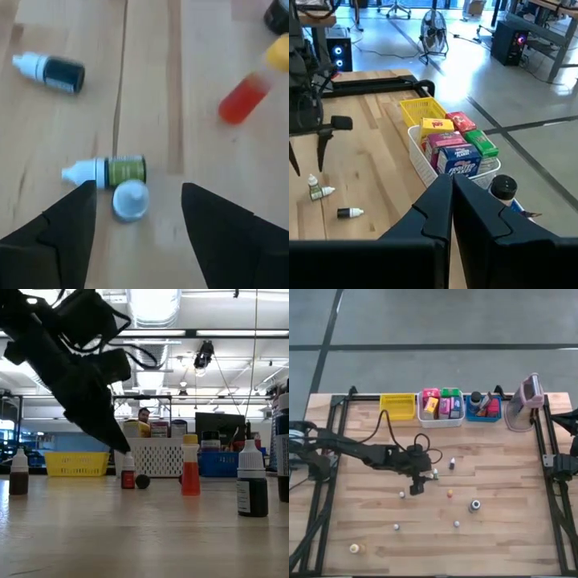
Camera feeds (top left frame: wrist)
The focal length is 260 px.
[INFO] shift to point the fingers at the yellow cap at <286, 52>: right by 7.1 cm / up by 5.6 cm
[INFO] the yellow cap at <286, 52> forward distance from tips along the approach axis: 3.4 cm
